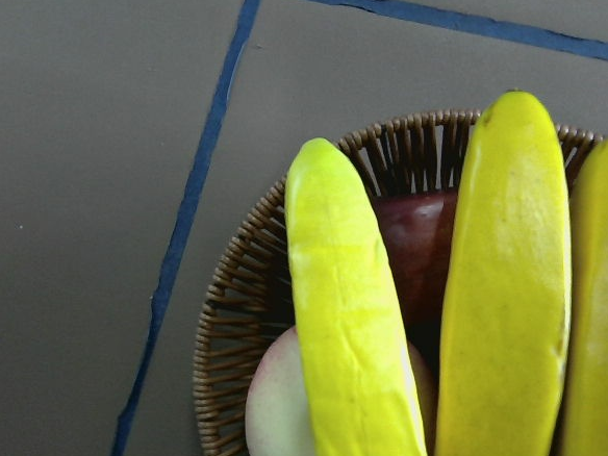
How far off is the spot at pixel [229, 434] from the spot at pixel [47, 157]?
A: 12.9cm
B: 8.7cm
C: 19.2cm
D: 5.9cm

C

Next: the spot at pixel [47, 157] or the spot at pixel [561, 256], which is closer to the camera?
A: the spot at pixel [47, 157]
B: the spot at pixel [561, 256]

B

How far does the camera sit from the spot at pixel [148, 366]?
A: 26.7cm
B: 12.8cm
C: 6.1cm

A

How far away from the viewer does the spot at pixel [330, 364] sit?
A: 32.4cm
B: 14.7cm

B

